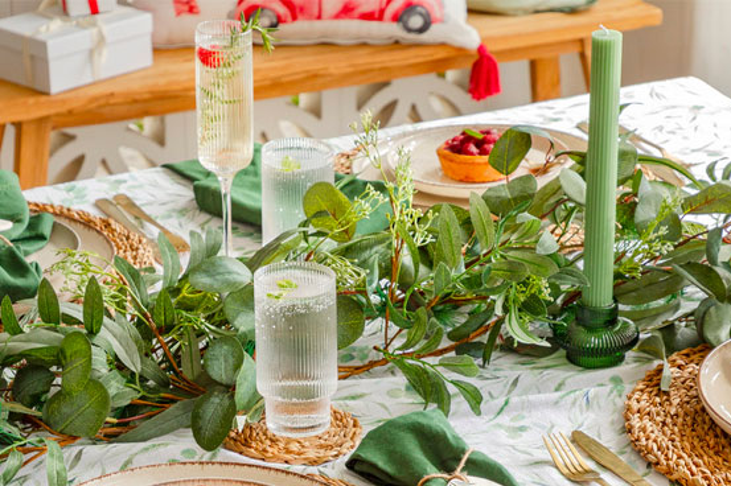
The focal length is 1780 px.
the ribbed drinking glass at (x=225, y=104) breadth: 0.05 meters.
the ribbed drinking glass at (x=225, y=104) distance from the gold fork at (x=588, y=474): 0.51 meters.
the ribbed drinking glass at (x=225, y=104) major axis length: 0.22 meters.
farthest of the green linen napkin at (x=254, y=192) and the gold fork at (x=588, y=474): The green linen napkin.
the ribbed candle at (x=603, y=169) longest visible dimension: 0.24 meters.
